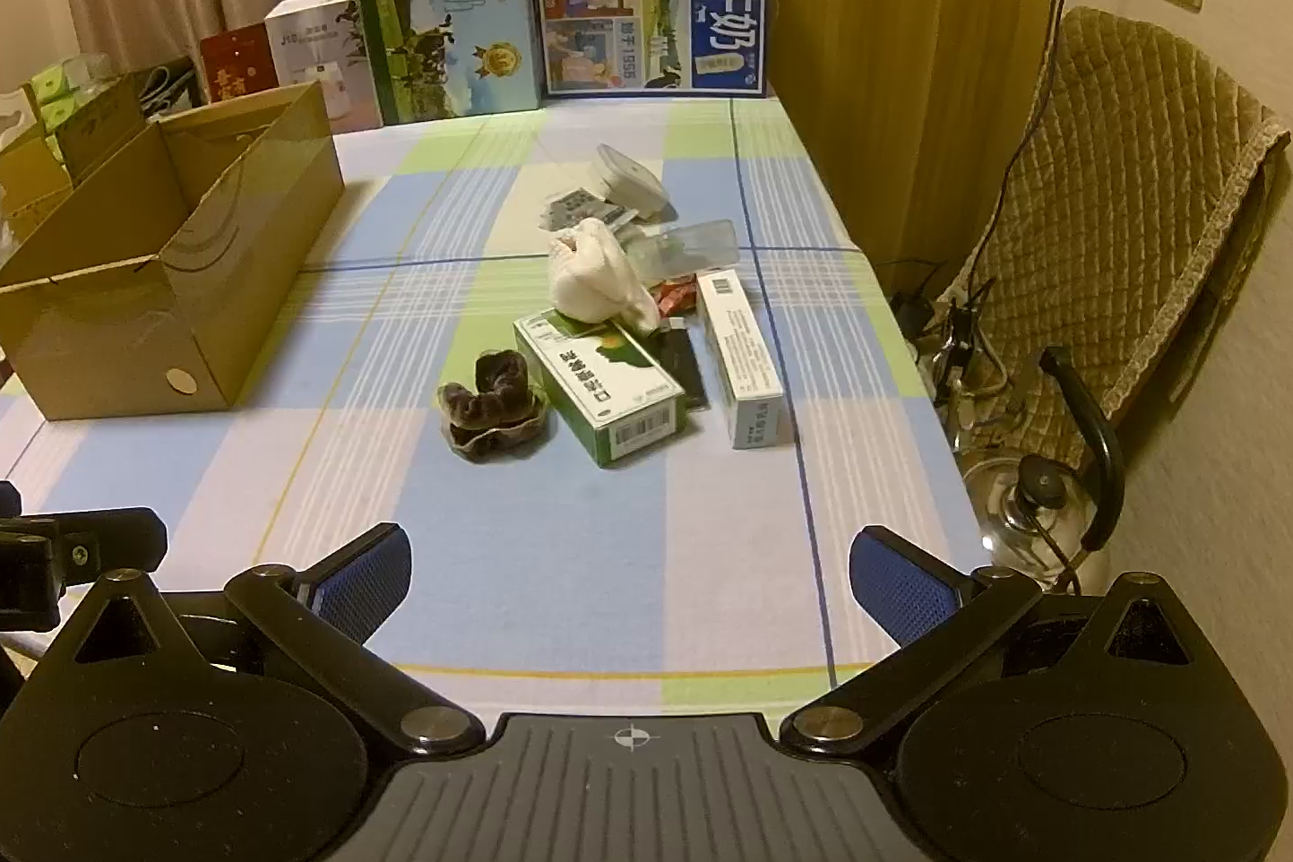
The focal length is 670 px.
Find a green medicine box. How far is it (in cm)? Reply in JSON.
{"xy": [600, 392], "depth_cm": 36.8}
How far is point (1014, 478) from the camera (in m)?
0.51
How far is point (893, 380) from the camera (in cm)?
40.9
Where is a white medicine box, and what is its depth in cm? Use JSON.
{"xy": [741, 355], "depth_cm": 37.4}
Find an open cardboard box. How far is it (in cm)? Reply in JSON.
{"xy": [157, 306], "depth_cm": 34.6}
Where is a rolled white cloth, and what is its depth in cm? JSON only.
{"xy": [596, 275], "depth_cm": 38.3}
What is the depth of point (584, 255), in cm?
38.4
